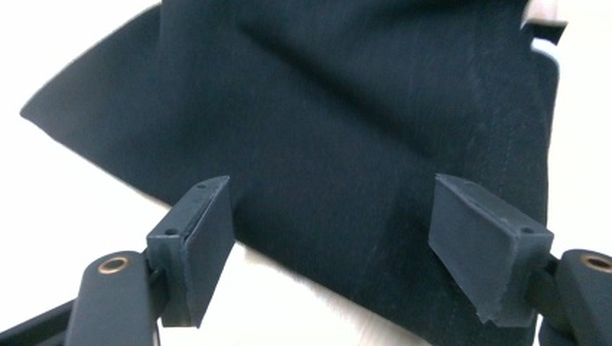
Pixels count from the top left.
- What's the distance between the point at x=334, y=277 and the cloth at x=347, y=144?
- approximately 2.3 inches
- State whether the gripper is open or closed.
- The gripper is open.
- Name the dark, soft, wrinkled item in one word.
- Cloth
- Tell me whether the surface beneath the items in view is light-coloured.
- Yes, the surface is light-coloured.
- Estimate depth: the point at x=412, y=215.
- approximately 4.6 inches
- Which is further off, the cloth at x=347, y=144 or the point at x=223, y=65?
- the point at x=223, y=65
